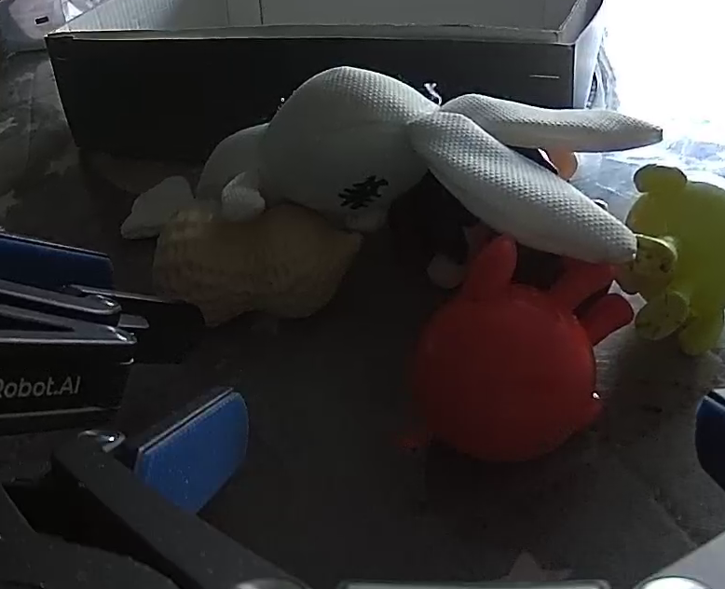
What's the spatial distance between pixel (x=685, y=356) and pixel (x=475, y=371)?
A) 18.4 centimeters
B) 9.2 centimeters
C) 36.7 centimeters
D) 4.6 centimeters
B)

What's the range from the camera to pixel (x=595, y=575)?
A) 8.6 centimeters
B) 16.5 centimeters
B)

Depth of pixel (x=691, y=342) from the viewer?
A) 9.5 centimeters
B) 20.4 centimeters
C) 13.9 centimeters
D) 6.4 centimeters
B)

how far away is pixel (x=447, y=535) from the camera in this shot
A) 13.0 centimeters
B) 9.3 centimeters
C) 18.2 centimeters
C)

How far is pixel (x=362, y=261) away from pixel (x=595, y=575)?
A) 15.3 centimeters
B) 7.6 centimeters
C) 31.1 centimeters
A)

When you look at this picture and think about how far things are from the camera, which would you say is nearer, pixel (x=575, y=80) or pixel (x=685, y=356)?
A) pixel (x=575, y=80)
B) pixel (x=685, y=356)
B)

